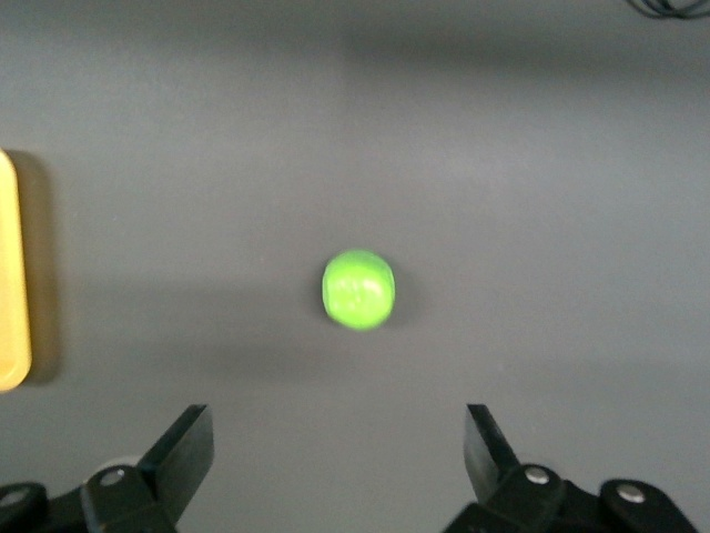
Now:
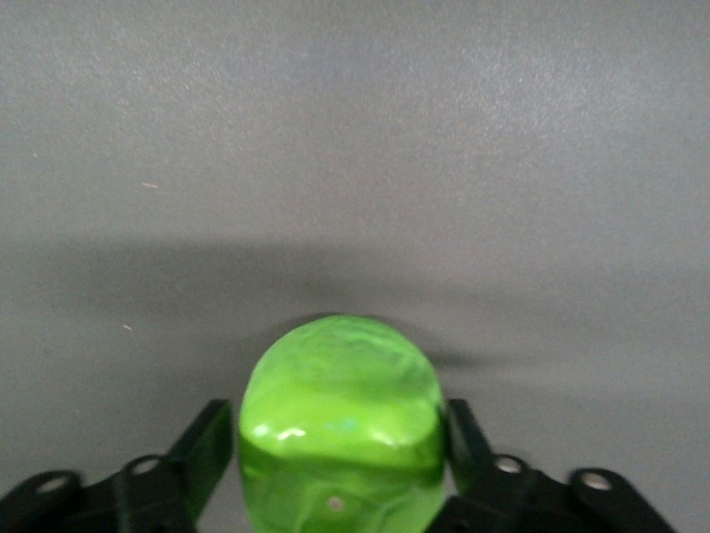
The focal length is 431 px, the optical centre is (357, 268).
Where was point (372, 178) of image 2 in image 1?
[357, 201]
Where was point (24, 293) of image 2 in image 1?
[222, 246]
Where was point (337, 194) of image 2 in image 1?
[345, 208]
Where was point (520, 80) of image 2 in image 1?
[411, 166]
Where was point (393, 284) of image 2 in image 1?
[366, 242]
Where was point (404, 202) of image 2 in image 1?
[370, 210]
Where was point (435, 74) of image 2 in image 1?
[380, 164]
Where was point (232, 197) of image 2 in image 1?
[305, 208]
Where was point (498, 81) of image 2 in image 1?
[403, 167]
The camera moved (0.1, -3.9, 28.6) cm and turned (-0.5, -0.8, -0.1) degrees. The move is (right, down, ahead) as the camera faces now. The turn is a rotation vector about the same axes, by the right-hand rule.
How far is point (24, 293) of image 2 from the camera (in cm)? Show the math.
Match in image 1: (222, 246)
Lens distortion: small
Without the rotation = (222, 246) rotated by (0.5, 0.8, 0.1) degrees = (229, 242)
Parallax in x = 229 - 24 = 205 px
Pixels from centre = 229 - 357 = -128 px
Depth = (focal length * move right - pixels from centre * move ahead) / parallax = (431 * 0.1 - (-128) * 28.6) / 205 = (43.1 - (-3660.8)) / 205 = 3703.9 / 205 = 18.1 cm
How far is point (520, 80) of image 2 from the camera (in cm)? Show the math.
Match in image 1: (411, 166)
Lens distortion: small
Without the rotation = (411, 166) rotated by (0.5, 0.8, 0.1) degrees = (417, 162)
Parallax in x = 417 - 520 = -103 px
Pixels from centre = 417 - 357 = 60 px
Depth = (focal length * move right - pixels from centre * move ahead) / parallax = (431 * 0.1 - 60 * 28.6) / (-103) = (43.1 - 1716) / (-103) = -1672.9 / (-103) = 16.2 cm
